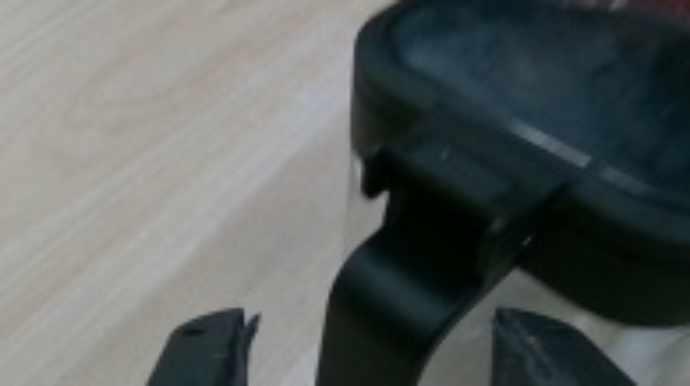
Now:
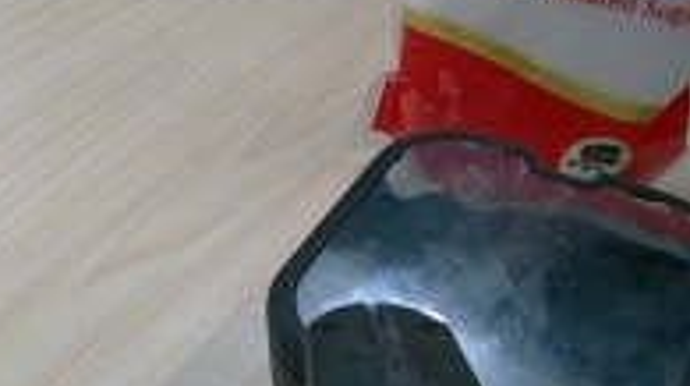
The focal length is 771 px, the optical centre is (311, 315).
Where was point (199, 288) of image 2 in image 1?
[323, 17]
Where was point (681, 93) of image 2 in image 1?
out of view
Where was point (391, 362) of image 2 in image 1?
on the gripper
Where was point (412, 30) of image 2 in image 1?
out of view
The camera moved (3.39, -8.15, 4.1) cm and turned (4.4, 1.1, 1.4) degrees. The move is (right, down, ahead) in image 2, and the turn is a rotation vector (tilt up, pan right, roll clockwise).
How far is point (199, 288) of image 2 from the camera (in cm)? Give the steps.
Match in image 1: (323, 17)
Lens distortion: small
With the camera's turn undone = (323, 17) rotated by (-4.4, -1.1, -1.4) degrees = (302, 83)
Parallax in y = 83 − 288 = -205 px
Pixels from centre = 83 − 315 = -232 px
Depth = (focal length × move down − pixels from centre × move ahead) / parallax = (771 × (-8.15) − (-232) × 4.1) / (-205) = (-6283.65 − (-951.2)) / (-205) = -5332.45 / (-205) = 26.0 cm
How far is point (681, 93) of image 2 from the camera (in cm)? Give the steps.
Match in image 1: out of view, so can't triangulate
Estimated depth ≈ 24.2 cm
